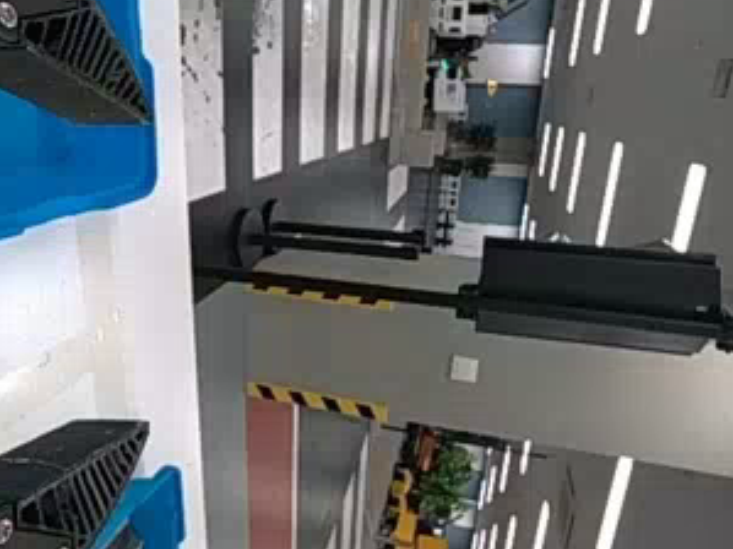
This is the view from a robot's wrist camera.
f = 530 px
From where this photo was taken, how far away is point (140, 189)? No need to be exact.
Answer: 47 cm
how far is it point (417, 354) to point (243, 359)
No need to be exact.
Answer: 94 cm
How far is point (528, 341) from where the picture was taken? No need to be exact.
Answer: 252 cm
